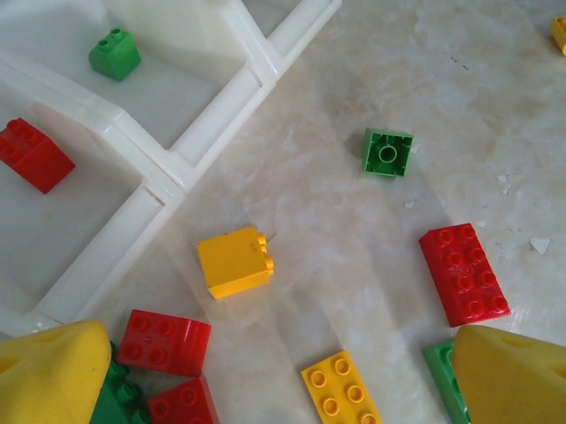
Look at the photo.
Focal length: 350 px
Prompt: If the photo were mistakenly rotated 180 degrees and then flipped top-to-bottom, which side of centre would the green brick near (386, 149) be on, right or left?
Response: Left

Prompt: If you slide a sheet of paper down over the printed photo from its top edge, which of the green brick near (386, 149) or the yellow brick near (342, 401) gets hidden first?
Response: The green brick

